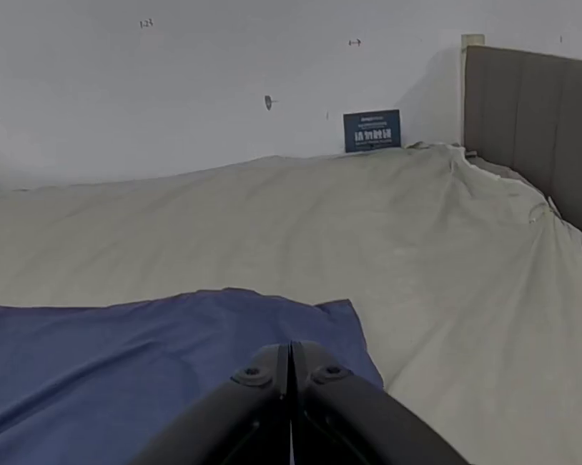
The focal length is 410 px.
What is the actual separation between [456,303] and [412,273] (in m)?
0.09

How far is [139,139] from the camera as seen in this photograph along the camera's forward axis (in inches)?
47.02

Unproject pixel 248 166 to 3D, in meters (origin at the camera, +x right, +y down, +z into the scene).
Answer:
(-0.123, -0.188, 1.156)

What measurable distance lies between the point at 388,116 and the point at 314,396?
120.5 cm

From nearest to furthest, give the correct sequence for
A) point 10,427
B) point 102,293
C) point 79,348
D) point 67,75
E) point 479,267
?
1. point 10,427
2. point 79,348
3. point 479,267
4. point 102,293
5. point 67,75

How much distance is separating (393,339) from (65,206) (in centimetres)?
92.8

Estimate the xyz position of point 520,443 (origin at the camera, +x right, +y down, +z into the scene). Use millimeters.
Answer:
(224, 220, 333)

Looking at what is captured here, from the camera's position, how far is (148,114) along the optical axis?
1160 mm

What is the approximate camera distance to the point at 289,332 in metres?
0.50

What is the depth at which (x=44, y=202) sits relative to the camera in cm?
105.2

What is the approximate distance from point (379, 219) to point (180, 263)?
37.6 cm

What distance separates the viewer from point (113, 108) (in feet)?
3.77

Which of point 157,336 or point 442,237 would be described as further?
point 442,237

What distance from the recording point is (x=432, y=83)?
114.0 cm

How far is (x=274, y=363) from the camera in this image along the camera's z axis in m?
0.10

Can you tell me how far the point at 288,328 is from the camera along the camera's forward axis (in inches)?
19.81

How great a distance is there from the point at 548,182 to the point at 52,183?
145.1 centimetres

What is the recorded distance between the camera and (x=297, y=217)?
827 mm

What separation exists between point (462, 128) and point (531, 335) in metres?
0.82

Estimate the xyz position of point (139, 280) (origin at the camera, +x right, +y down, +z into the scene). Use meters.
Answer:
(-0.258, 0.087, 0.668)

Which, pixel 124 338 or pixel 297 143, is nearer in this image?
pixel 124 338

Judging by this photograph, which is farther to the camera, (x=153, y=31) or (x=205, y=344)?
(x=153, y=31)

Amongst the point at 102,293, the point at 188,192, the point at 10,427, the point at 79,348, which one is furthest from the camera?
the point at 188,192
